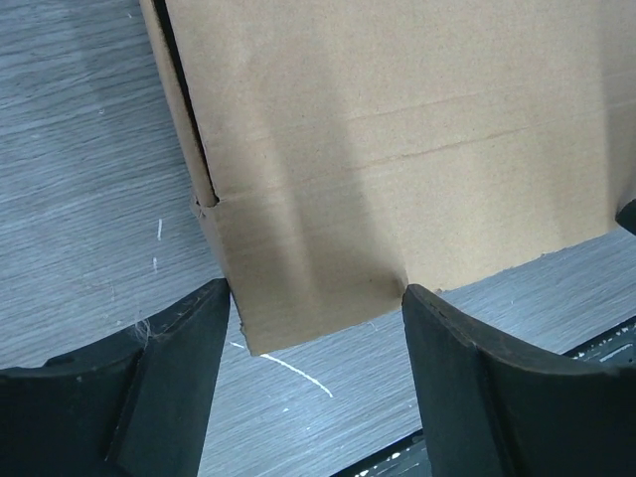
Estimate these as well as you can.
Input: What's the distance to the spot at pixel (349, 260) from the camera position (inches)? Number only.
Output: 5.6
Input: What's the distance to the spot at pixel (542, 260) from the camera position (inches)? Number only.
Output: 11.2
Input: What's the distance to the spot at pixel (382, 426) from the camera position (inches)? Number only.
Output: 10.7
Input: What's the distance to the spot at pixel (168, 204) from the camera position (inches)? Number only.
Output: 7.4
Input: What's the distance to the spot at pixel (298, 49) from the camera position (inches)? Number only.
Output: 4.9
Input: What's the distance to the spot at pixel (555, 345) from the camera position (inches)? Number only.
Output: 12.4
